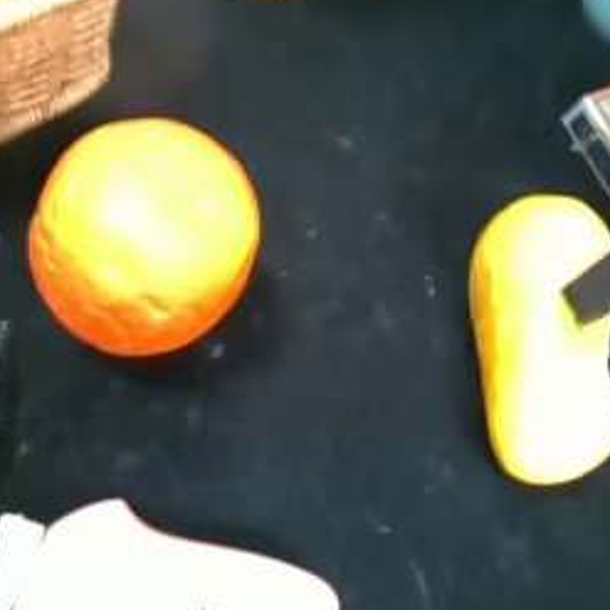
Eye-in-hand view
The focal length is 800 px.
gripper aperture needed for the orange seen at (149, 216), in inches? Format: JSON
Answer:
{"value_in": 2.6}
